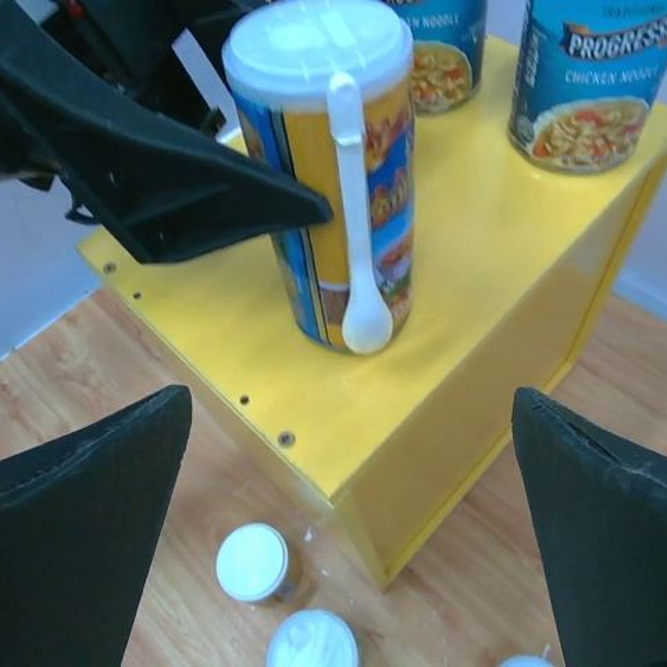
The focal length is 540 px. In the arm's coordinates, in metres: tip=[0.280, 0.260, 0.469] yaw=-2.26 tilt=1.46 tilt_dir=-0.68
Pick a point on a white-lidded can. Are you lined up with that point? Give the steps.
White-lidded can: pixel (257, 569)
Where the gripper would land if lowered straight down: (400, 612)
Error right in the picture ≈ -0.127 m
Error up in the picture ≈ 0.028 m
Picture right, in the arm's axes = (cos(yaw), sin(yaw)) = (cos(-2.26), sin(-2.26)) = (-0.636, -0.772)
Picture up, in the arm's axes = (-sin(yaw), cos(yaw)) = (0.772, -0.636)
Move = error right * picture right + error up * picture up = -0.127 * (-0.636, -0.772) + 0.028 * (0.772, -0.636) = (0.102, 0.080) m
New position = tip + move = (0.280, 0.260) + (0.102, 0.080) = (0.382, 0.340) m
Length of the move = sqrt(0.102^2 + 0.080^2) = 0.130 m
Lined up (within 0.02 m)? 0.130 >= 0.02, so no
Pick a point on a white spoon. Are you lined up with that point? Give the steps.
White spoon: pixel (368, 316)
Where the gripper would land if lowered straight down: (400, 612)
Error right in the picture ≈ -0.001 m
Error up in the picture ≈ 0.073 m
Picture right, in the arm's axes = (cos(yaw), sin(yaw)) = (cos(-2.26), sin(-2.26)) = (-0.636, -0.772)
Picture up, in the arm's axes = (-sin(yaw), cos(yaw)) = (0.772, -0.636)
Move = error right * picture right + error up * picture up = -0.001 * (-0.636, -0.772) + 0.073 * (0.772, -0.636) = (0.057, -0.046) m
New position = tip + move = (0.280, 0.260) + (0.057, -0.046) = (0.337, 0.214) m
Length of the move = sqrt(0.057^2 + (-0.046)^2) = 0.073 m
Lined up (within 0.02 m)? 0.073 >= 0.02, so no
